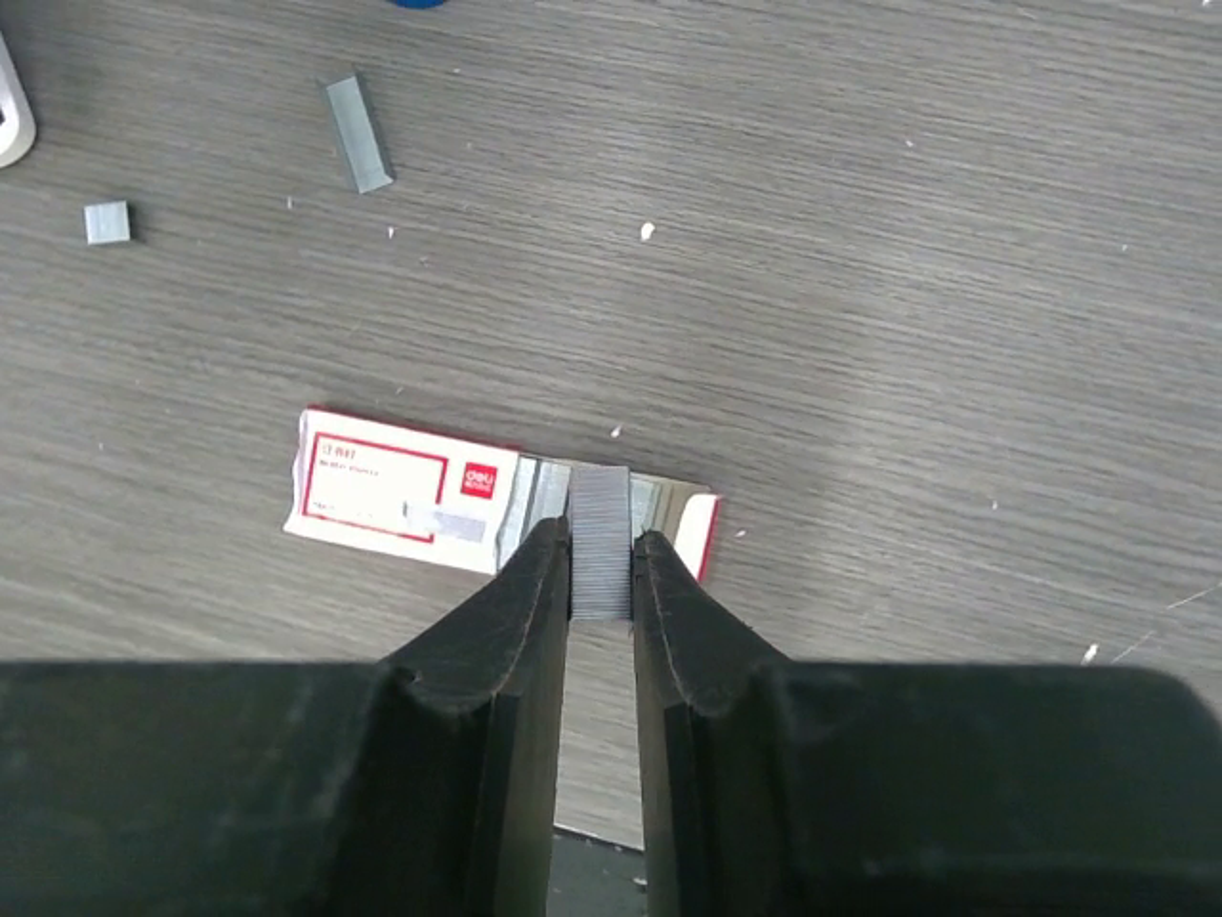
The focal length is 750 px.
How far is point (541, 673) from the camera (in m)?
0.087
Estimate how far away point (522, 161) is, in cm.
23.0
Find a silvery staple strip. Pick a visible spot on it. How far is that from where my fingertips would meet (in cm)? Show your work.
Where the fingertips would meet: at (599, 548), depth: about 14.9 cm
Silvery staple strip: at (358, 138), depth: about 23.2 cm
Ahead = object depth - fingertip depth = 23.2 - 14.9 = 8.3 cm
Right of the fingertips: about -7.7 cm
Down from the fingertips: about -11.8 cm
Straight-line distance = sqrt(ahead^2 + right^2 + down^2) = sqrt(8.3^2 + (-7.7)^2 + (-11.8)^2) = 16.4 cm
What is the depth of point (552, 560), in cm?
12.4
